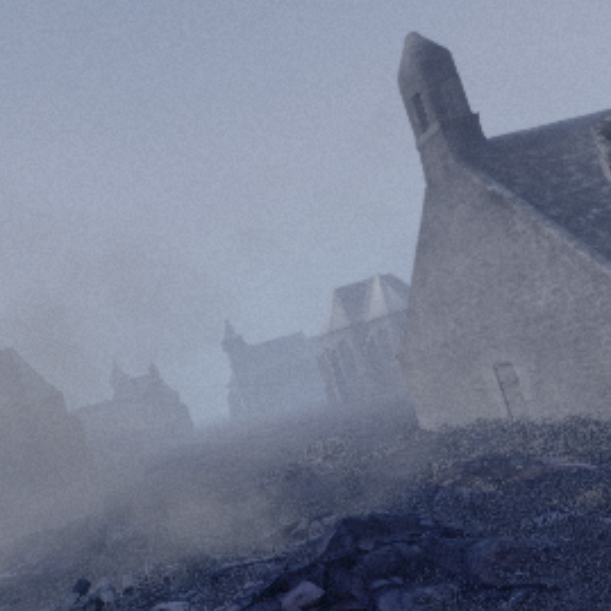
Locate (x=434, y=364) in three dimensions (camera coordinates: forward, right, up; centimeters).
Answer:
(2789, 453, -223)

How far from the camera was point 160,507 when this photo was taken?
24.8 metres

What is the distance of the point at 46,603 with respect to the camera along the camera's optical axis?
47.7 feet

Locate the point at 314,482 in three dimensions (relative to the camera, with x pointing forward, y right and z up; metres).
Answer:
(23.45, 0.13, -5.71)

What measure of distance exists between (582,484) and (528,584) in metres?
4.64

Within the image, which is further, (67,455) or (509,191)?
(67,455)

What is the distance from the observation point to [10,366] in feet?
176

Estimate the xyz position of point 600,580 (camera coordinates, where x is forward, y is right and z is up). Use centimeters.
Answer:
(779, 288, -278)

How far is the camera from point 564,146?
24.4 meters

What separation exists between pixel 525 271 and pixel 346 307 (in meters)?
58.8

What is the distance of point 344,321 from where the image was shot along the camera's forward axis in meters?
79.0

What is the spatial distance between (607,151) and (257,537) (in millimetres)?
9943

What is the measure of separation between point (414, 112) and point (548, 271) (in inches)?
310

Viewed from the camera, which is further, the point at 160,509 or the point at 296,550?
the point at 160,509

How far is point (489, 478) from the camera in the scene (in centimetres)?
1384

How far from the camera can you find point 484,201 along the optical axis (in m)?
22.4

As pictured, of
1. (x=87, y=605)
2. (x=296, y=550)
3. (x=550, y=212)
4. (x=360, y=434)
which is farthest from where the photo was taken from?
(x=360, y=434)

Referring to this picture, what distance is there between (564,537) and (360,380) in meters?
68.2

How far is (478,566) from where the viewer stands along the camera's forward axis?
30.3 feet

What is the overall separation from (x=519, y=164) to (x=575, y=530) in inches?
625

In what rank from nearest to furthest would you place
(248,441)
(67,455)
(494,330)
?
(494,330)
(67,455)
(248,441)

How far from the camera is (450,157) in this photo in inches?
936

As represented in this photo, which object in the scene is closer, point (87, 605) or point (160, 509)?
point (87, 605)
